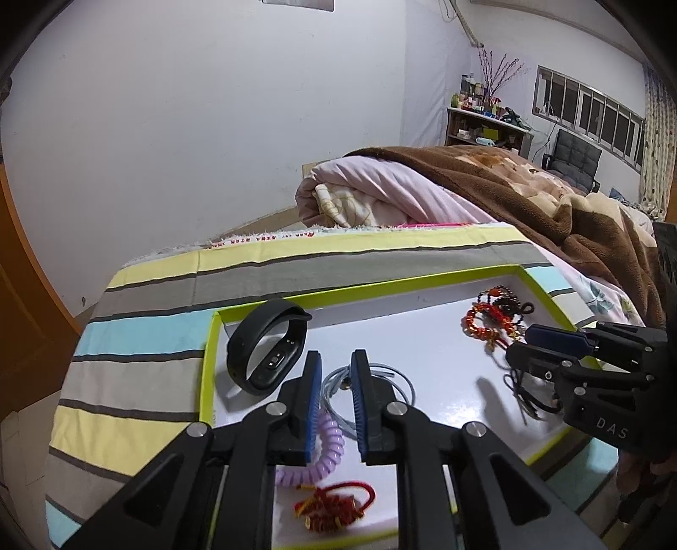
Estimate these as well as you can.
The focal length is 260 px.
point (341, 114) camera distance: 116.3 centimeters
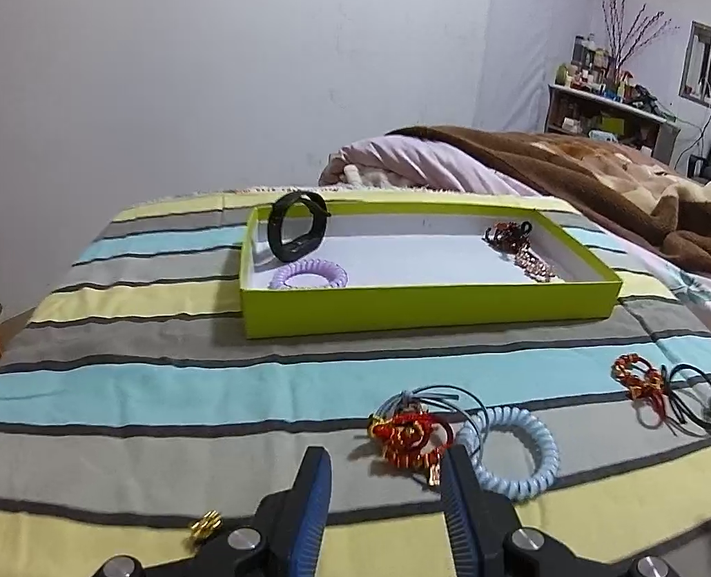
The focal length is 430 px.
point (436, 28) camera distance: 151.2 centimeters
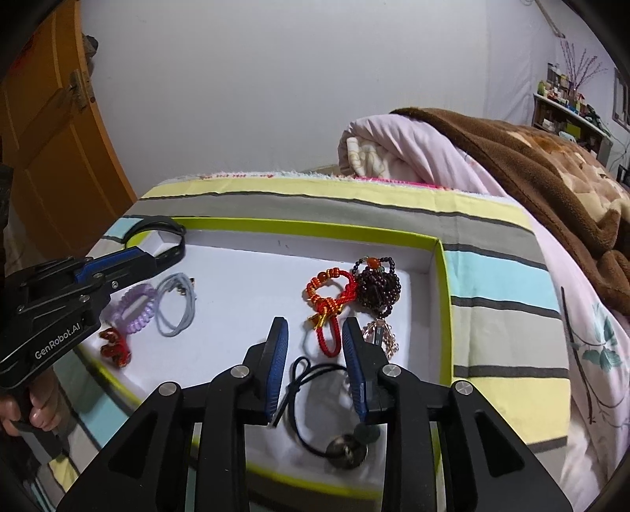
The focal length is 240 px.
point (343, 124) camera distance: 107.0 centimeters
